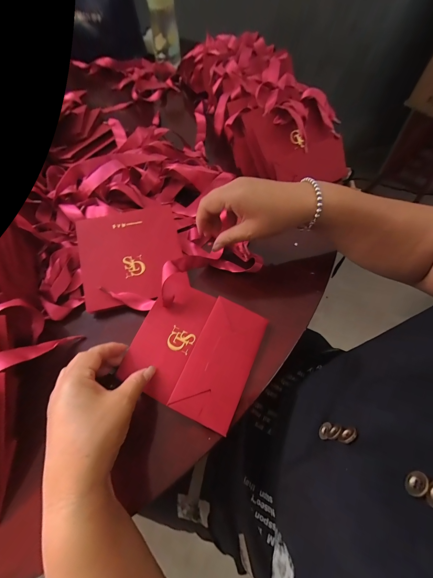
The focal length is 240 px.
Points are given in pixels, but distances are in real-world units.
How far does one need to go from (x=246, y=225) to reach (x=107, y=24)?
0.780 m

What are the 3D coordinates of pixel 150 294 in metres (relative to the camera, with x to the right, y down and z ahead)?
(-0.092, 0.008, 0.323)

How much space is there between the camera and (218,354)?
278mm

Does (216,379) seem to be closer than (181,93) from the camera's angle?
Yes

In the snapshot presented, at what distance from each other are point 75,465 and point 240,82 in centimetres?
59.3

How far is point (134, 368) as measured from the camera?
0.273m

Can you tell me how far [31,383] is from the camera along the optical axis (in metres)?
0.276

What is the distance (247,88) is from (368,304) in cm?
115.5

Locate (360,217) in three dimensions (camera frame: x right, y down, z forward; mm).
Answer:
(155, -77, 275)

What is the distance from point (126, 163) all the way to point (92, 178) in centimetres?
6.2

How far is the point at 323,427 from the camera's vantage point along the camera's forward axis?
8.46 inches

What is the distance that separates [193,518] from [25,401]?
14.26 inches

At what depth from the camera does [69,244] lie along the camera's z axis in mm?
338

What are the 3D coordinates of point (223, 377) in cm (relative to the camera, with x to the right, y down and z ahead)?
(0.7, 10.0, 27.1)

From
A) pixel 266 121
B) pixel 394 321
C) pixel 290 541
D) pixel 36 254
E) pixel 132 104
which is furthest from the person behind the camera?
pixel 394 321

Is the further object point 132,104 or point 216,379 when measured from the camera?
point 132,104

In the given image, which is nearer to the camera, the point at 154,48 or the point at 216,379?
the point at 216,379

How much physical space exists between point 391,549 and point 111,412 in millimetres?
203

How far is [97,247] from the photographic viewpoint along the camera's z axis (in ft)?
1.062

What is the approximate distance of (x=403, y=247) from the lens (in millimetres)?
291

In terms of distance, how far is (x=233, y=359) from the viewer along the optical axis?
0.280 meters

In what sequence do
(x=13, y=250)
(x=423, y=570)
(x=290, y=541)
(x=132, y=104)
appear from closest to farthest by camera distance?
(x=423, y=570), (x=290, y=541), (x=13, y=250), (x=132, y=104)

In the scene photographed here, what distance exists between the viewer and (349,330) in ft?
4.381
